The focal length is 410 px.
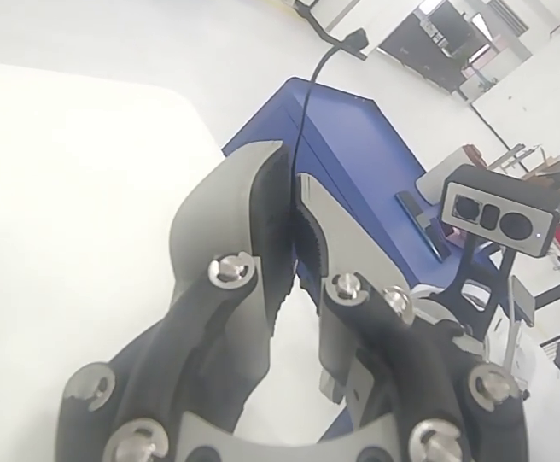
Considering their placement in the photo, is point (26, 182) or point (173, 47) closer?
point (26, 182)

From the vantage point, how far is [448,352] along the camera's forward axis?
84mm

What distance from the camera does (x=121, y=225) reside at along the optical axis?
499 mm

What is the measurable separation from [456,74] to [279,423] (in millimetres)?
6590

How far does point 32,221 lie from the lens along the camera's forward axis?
426 mm

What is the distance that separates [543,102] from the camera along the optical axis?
19.333ft

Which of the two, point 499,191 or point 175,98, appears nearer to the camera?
point 499,191

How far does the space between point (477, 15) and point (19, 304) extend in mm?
6860

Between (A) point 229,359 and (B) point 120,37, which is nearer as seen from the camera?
(A) point 229,359

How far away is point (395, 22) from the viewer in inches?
171.11

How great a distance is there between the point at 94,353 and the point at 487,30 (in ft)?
22.631

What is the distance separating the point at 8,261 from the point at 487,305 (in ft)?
1.359

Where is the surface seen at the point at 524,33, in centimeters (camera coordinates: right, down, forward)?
(364.9, -291.3, 557.3)

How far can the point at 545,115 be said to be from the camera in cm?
591.0

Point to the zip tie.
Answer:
(305,108)

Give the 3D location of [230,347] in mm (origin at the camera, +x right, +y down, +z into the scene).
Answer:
(-11, 25, 91)

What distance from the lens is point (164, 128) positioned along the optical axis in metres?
0.653

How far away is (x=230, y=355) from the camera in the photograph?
0.091 metres
